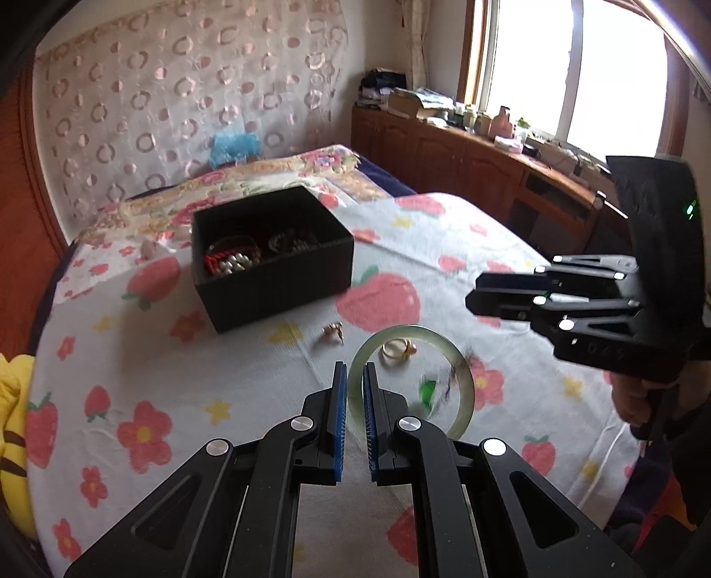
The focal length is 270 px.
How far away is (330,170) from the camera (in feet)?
3.901

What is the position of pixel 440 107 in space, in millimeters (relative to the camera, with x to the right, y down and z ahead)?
(539, -1239, 1351)

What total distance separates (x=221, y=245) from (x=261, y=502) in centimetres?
27.5

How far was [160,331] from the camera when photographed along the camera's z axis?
0.654 feet

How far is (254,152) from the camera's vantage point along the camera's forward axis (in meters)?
1.612

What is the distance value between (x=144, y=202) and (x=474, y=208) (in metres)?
1.323

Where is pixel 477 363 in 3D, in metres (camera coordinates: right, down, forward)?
(0.099, 0.050, 0.203)

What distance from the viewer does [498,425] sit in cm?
16.5

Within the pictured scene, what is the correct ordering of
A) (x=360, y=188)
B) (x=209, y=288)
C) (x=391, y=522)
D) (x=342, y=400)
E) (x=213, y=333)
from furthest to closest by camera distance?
(x=360, y=188) → (x=213, y=333) → (x=209, y=288) → (x=391, y=522) → (x=342, y=400)

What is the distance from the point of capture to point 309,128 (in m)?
1.768

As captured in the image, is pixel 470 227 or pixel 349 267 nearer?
pixel 349 267

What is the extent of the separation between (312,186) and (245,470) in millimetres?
1139

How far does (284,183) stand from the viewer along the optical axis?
106.2 cm

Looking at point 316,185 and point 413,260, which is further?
point 316,185

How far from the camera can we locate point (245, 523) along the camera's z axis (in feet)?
0.133

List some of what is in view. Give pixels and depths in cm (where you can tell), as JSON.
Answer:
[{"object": "jade bangle", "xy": [462, 374]}, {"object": "black jewelry box", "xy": [285, 276], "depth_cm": 20.1}]

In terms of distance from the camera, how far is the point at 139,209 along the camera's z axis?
0.891 metres

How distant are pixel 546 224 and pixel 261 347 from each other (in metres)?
1.676
